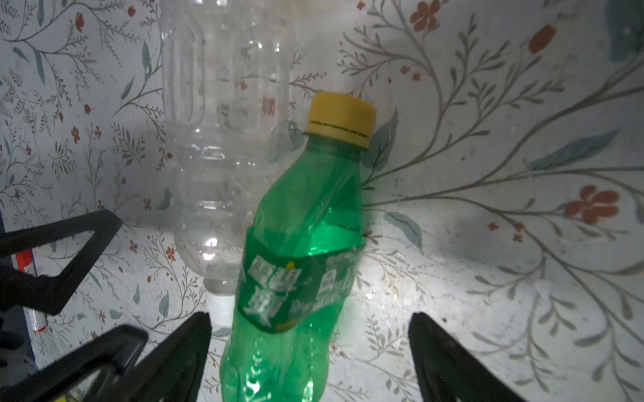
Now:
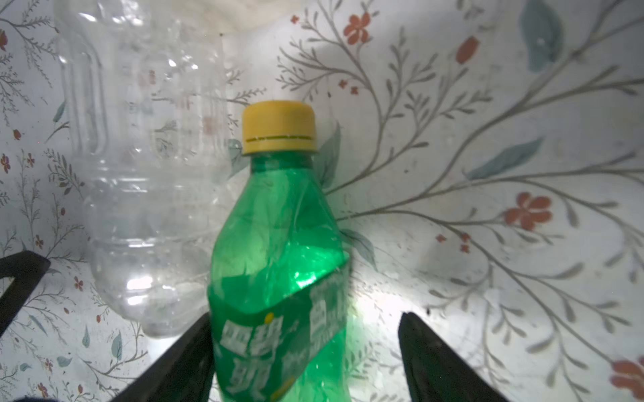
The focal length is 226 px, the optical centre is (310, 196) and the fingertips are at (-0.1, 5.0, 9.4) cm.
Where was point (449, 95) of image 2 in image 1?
[517, 84]
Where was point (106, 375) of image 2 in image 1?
[152, 329]
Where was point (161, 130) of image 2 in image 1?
[241, 105]
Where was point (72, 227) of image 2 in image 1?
[131, 195]
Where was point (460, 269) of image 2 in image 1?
[510, 258]
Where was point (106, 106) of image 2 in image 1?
[204, 81]
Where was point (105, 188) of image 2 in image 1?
[194, 154]
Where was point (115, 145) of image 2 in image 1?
[206, 116]
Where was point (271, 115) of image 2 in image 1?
[338, 106]
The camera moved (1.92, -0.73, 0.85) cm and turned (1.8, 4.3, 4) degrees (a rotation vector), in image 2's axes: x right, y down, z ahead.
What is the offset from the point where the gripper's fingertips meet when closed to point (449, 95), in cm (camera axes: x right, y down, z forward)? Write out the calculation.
In image 1: (517, 84)
Lens distortion: small
With the camera's turn undone = (517, 84) rotated by (-1.8, -4.3, -4) degrees = (478, 87)
Shift in x = 478 − 449 = 29 px
Pixels from centre = 478 − 310 = 168 px
Depth = (focal length × move right − pixels from centre × move ahead) / shift = (226 × 1.92 − 168 × 0.85) / 29 = (433.92 − 142.8) / 29 = 291.12 / 29 = 10.0 cm
Right of the camera ≈ 6.2 cm
Down from the camera ≈ -4.2 cm
Offset = (right, down, depth) − fingertips = (6.2, -4.2, 10.0) − (-0.1, 5.0, 9.4) = (6.3, -9.2, 0.6) cm
Between the fingers? no
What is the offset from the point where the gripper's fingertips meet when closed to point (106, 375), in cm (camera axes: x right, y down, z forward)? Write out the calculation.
In image 1: (152, 329)
Lens distortion: small
With the camera's turn undone = (152, 329) rotated by (-1.8, -4.3, -4) degrees = (133, 359)
Shift in x = 133 − 106 = 27 px
Pixels from centre = 133 − 310 = -177 px
Depth = (focal length × move right − pixels from centre × move ahead) / shift = (226 × 1.92 − (-177) × 0.85) / 27 = (433.92 − (-150.45)) / 27 = 584.37 / 27 = 21.6 cm
Right of the camera ≈ -19.5 cm
Down from the camera ≈ 16.1 cm
Offset = (right, down, depth) − fingertips = (-19.5, 16.1, 21.6) − (-0.1, 5.0, 9.4) = (-19.4, 11.1, 12.2) cm
Between the fingers? no
